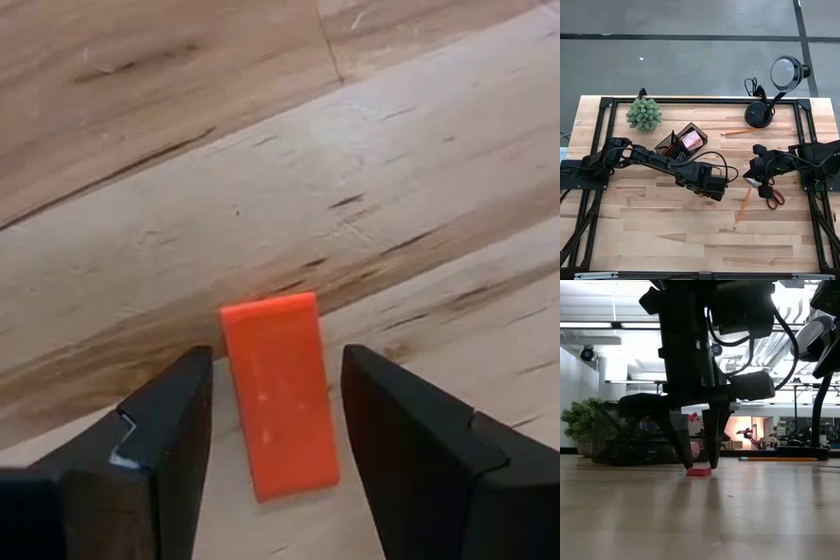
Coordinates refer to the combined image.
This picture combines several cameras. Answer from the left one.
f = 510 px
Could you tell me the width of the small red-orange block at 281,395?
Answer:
My estimate is 2.0 centimeters.
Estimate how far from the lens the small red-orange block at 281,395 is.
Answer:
Somewhere near 11.3 centimeters.
